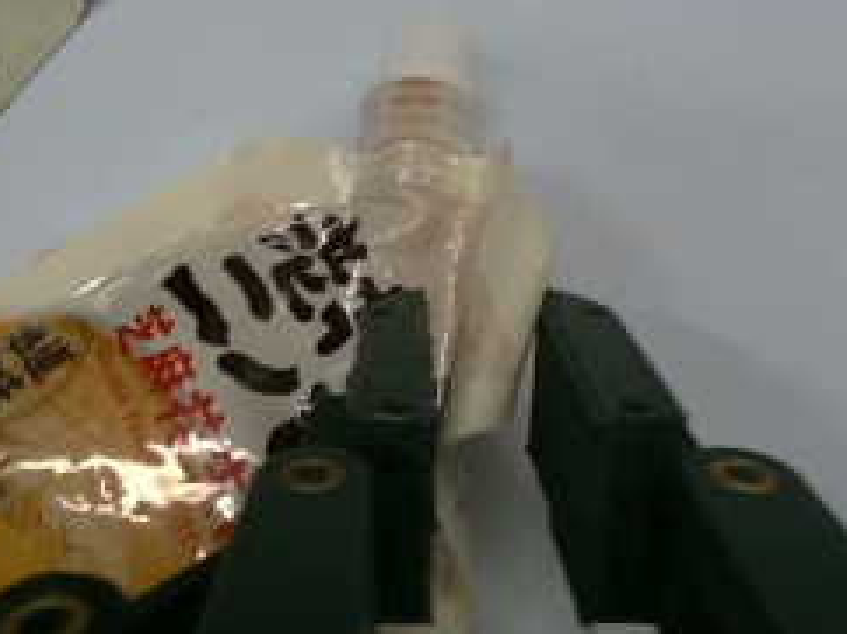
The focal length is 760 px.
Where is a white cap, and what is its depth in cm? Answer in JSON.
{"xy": [425, 43], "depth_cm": 15.4}
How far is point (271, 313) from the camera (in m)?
0.095
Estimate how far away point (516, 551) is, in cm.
11.4
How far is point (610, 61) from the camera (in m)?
0.158
